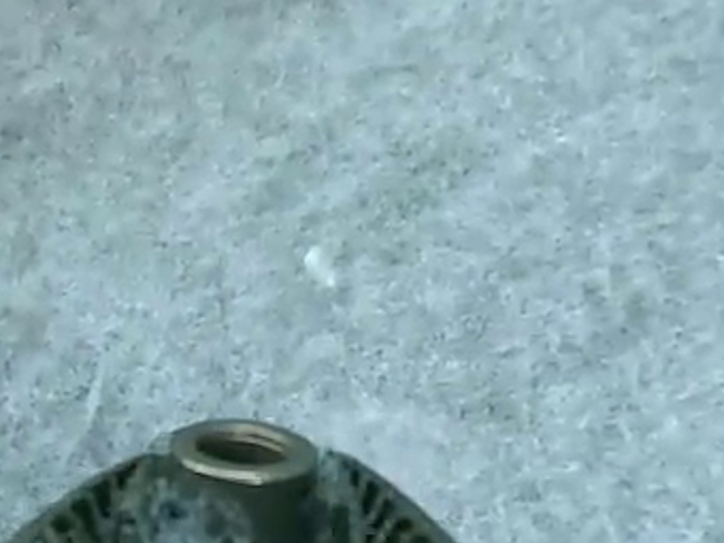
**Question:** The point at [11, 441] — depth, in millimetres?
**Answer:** around 196 mm

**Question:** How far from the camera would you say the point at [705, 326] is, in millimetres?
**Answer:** around 178 mm

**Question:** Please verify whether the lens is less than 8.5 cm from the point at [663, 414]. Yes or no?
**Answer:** no

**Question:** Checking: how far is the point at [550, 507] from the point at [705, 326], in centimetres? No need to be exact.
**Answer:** around 4 cm

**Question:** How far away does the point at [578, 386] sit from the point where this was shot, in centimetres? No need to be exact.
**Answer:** around 18 cm

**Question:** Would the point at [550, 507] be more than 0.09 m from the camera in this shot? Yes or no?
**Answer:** yes

